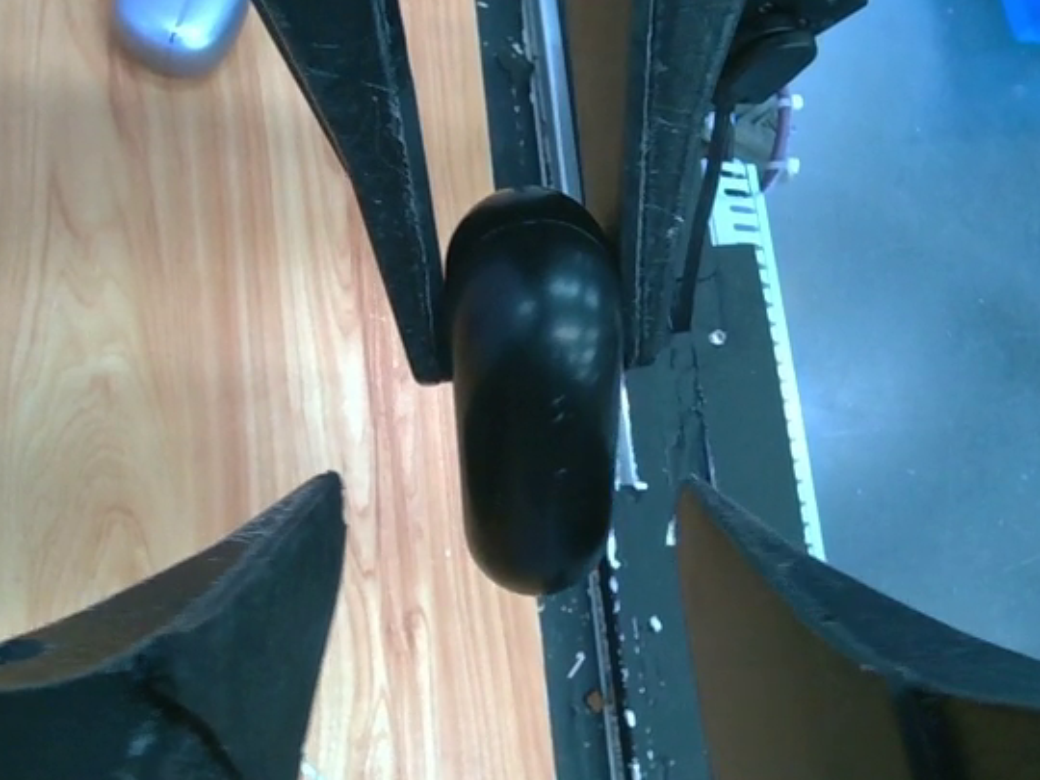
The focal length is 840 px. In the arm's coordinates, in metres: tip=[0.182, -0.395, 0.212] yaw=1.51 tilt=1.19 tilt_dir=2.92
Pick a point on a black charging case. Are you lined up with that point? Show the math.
Black charging case: at (534, 382)
Where the gripper would land if it went straight down: (507, 496)
Gap right in the image ≈ -0.014 m (measured in the arm's xy plane; from this camera angle, the point appears right of the landing spot)
Gap up in the image ≈ 0.008 m
Image right, in the arm's axes = (cos(yaw), sin(yaw)) = (cos(1.51), sin(1.51)) = (0.061, 0.998)
Image up, in the arm's axes = (-sin(yaw), cos(yaw)) = (-0.998, 0.061)
Move = gap right × image right + gap up × image up = -0.014 × (0.061, 0.998) + 0.008 × (-0.998, 0.061) = (-0.009, -0.013) m
New position = tip + move = (0.182, -0.395) + (-0.009, -0.013) = (0.173, -0.408) m
Length of the move = √((-0.009)² + (-0.013)²) = 0.016 m
Lined up (within 0.02 m)? 0.016 < 0.02, so yes
